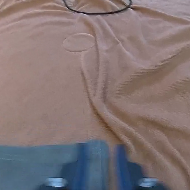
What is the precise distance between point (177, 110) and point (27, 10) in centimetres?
37.4

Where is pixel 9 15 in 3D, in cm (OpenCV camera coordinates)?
(-20.1, -18.8, 37.1)

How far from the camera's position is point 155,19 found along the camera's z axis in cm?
32.2

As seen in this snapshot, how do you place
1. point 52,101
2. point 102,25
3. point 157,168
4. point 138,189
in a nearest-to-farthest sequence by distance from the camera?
point 138,189
point 157,168
point 52,101
point 102,25

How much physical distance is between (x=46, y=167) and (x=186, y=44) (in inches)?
10.56

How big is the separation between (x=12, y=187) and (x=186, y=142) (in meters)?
0.181

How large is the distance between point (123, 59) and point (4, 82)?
0.580ft

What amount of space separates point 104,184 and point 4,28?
0.352m

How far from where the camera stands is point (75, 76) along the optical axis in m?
0.246

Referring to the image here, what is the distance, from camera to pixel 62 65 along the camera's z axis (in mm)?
258

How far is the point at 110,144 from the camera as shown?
0.180 meters

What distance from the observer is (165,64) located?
0.799 ft

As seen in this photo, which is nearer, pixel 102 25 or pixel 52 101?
pixel 52 101

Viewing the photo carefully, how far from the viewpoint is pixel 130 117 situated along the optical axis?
0.195 meters

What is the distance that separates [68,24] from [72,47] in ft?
0.226

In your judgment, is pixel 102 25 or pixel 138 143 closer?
pixel 138 143

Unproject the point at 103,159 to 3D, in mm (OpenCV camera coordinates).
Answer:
(7, 59, 161)

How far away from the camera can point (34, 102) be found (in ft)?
0.733

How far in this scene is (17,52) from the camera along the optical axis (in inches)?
11.22

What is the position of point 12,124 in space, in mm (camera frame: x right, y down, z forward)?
(-100, 34, 206)

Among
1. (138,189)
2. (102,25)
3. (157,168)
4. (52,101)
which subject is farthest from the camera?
(102,25)

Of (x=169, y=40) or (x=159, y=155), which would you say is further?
(x=169, y=40)

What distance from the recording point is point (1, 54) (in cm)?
28.8
